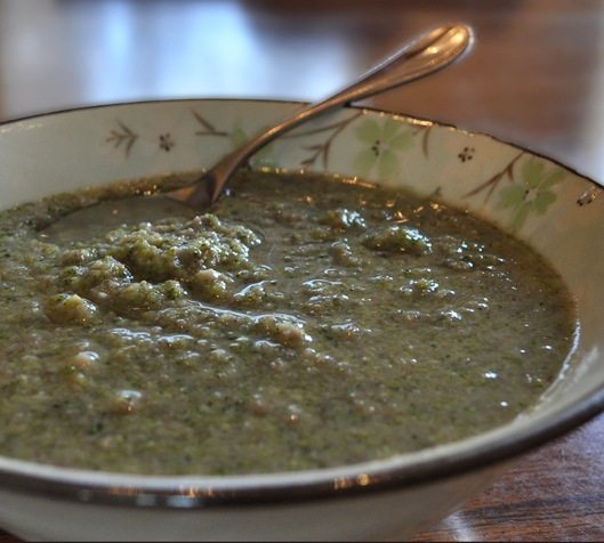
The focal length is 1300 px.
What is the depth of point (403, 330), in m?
0.333
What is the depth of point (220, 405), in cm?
30.5
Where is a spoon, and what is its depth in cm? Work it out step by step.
Position in the image: (217, 178)
Edge pixels: (46, 240), (470, 31)
Apparent size = sqrt((470 - 46)^2 + (240 - 31)^2) = 473 px
Actual size ≈ 15.5 cm
Distance from the camera = focal length * actual size / apparent size = 1300 * 15.5 / 473 = 42.6 cm
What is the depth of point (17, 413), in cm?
30.4
